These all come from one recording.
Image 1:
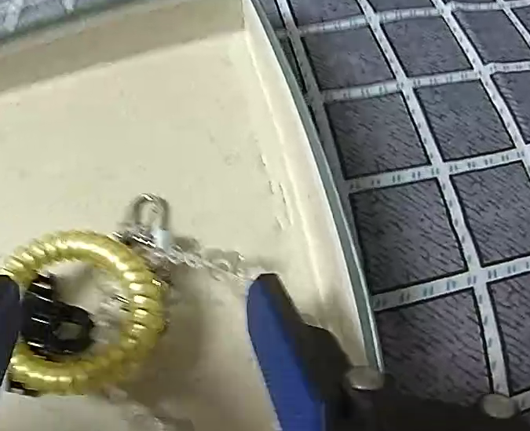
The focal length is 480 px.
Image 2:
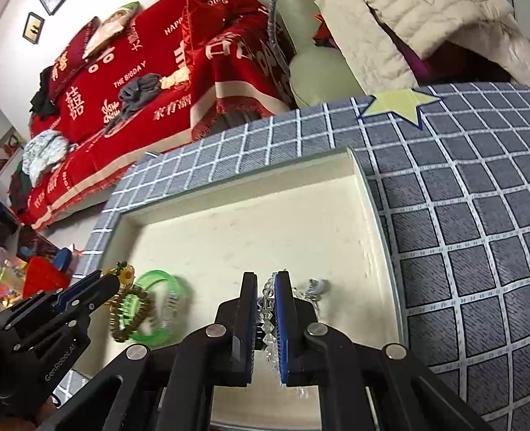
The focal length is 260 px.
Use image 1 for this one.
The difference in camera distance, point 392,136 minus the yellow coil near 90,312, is 1.6 in.
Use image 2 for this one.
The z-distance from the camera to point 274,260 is 8.3 in.
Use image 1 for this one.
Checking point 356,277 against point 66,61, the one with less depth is point 356,277.
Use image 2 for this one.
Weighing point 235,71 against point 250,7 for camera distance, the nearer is point 235,71.
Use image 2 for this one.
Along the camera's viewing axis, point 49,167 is 59.8 in out.
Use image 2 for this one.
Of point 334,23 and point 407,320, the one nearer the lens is point 407,320.
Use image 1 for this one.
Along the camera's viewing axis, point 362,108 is 7.4 in out.
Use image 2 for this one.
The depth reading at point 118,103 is 54.8 in.
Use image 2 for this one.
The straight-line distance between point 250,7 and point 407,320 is 58.6 in.
